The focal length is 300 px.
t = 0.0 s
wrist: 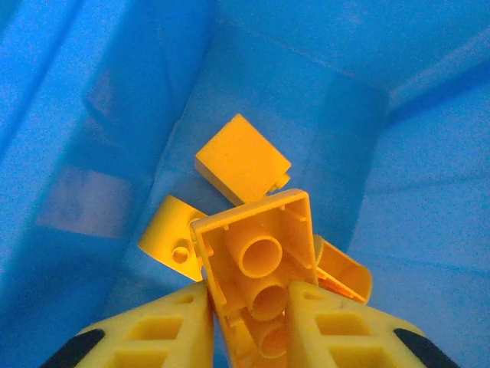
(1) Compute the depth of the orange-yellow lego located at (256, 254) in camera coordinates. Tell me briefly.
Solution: Approximately 0.085 m.
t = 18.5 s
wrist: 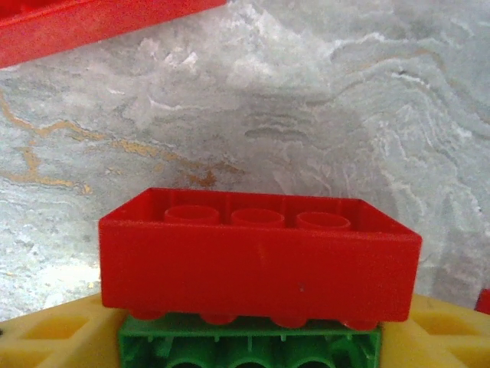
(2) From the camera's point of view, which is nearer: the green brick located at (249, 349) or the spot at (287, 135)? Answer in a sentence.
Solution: The green brick located at (249, 349) is closest.
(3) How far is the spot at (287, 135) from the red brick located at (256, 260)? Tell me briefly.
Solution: Around 0.041 m, point to point.
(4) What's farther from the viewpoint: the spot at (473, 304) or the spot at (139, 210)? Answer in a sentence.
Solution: The spot at (473, 304) sits farther back.
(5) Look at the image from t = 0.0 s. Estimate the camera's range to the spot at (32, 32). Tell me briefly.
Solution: Around 0.066 m.
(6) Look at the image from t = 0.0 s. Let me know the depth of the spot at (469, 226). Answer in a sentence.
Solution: That's 0.121 m.
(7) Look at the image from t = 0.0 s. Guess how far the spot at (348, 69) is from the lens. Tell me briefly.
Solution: Close to 0.194 m.
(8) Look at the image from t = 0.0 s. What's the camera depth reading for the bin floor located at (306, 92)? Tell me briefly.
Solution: About 0.194 m.
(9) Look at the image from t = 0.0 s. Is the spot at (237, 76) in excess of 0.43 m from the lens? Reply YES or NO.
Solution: NO.
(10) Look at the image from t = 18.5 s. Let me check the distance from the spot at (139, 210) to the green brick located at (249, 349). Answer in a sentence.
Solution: That's roughly 0.041 m.
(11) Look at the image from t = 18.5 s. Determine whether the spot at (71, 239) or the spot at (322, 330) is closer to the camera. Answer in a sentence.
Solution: The closer one is the spot at (322, 330).
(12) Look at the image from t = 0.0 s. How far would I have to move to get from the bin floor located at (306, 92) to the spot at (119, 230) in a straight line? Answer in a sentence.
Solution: I'd say 0.139 m.
